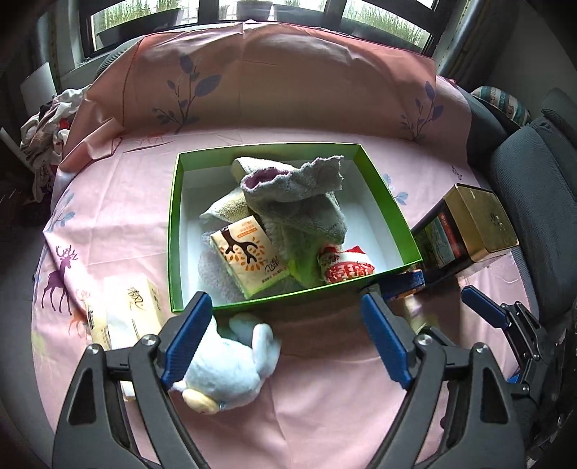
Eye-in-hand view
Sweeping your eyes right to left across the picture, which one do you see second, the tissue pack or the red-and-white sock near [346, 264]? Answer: the tissue pack
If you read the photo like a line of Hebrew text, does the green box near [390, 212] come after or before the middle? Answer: before
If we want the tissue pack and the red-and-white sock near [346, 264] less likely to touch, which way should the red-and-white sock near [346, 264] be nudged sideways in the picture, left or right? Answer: right
